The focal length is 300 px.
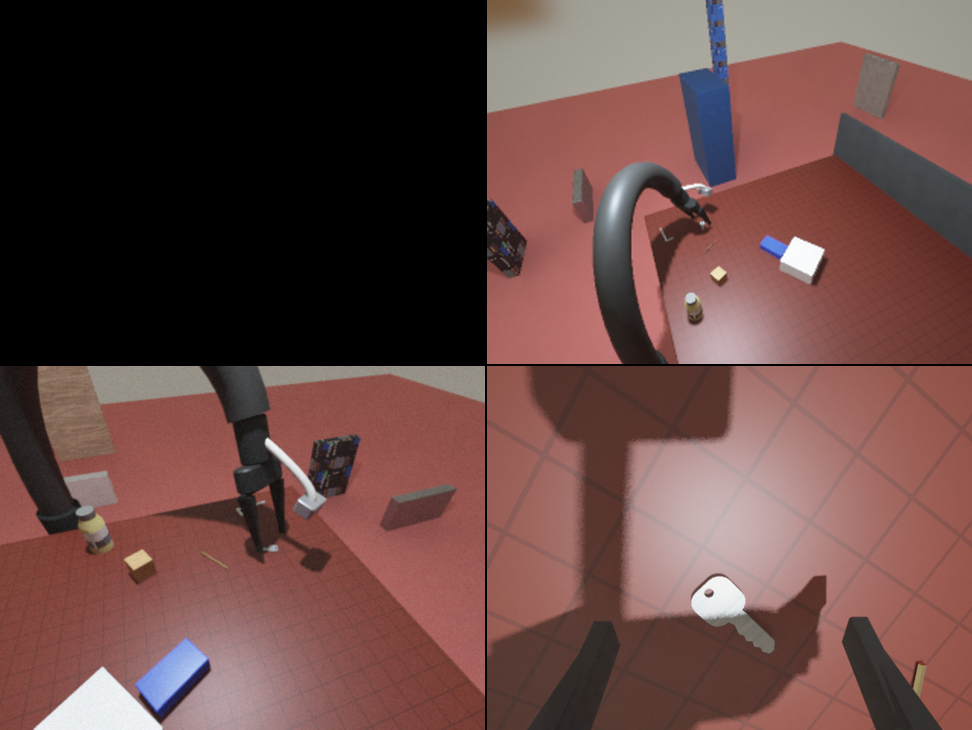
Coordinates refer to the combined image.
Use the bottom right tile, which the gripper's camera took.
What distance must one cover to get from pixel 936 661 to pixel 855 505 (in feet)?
0.296

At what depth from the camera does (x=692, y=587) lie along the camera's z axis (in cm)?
11.6

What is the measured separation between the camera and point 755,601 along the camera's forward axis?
0.121m

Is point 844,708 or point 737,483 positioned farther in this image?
point 844,708

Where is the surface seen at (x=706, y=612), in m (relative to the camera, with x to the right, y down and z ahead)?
(-0.009, 0.025, 0.116)

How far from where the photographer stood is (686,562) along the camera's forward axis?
0.113m

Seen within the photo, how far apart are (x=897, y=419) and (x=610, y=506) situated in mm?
109

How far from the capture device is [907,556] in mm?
125

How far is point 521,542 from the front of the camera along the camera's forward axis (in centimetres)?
10.4

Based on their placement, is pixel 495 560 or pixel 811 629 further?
pixel 811 629

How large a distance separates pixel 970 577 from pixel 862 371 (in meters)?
0.101

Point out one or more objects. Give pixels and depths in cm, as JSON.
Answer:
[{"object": "key", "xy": [729, 610], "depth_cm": 11.8}]

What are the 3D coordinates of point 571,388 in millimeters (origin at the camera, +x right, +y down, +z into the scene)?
(-50, -50, 94)

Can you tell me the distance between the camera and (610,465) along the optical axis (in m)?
0.101

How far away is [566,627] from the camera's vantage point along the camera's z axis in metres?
0.114

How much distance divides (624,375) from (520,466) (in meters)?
0.045

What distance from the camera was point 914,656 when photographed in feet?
0.458

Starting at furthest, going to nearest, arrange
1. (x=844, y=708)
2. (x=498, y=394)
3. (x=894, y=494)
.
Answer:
(x=844, y=708)
(x=894, y=494)
(x=498, y=394)
